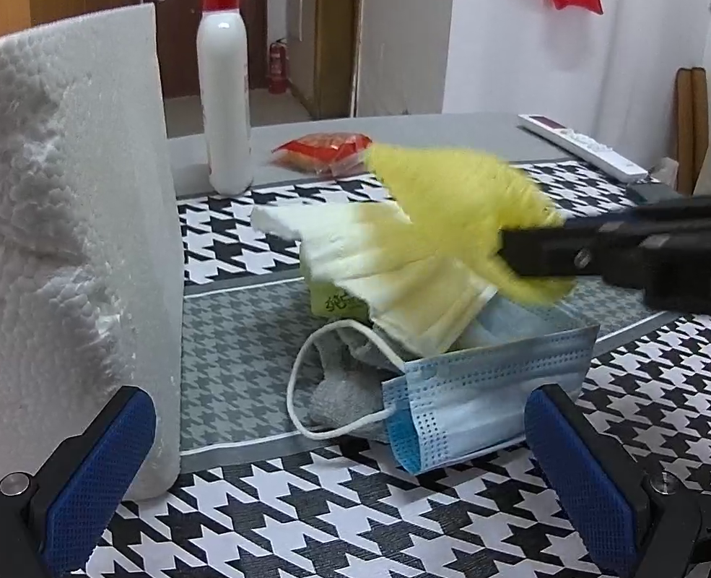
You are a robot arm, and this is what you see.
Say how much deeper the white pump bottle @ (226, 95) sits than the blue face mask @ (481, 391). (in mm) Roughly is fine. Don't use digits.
one hundred thirty-four millimetres

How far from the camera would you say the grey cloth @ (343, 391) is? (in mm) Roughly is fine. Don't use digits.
one hundred seventy-eight millimetres

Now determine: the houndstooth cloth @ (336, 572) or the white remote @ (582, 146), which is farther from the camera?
the white remote

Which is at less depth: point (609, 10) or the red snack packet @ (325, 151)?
the red snack packet @ (325, 151)

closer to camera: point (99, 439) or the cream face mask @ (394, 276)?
point (99, 439)

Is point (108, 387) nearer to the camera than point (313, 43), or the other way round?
point (108, 387)

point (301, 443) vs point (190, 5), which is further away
point (190, 5)

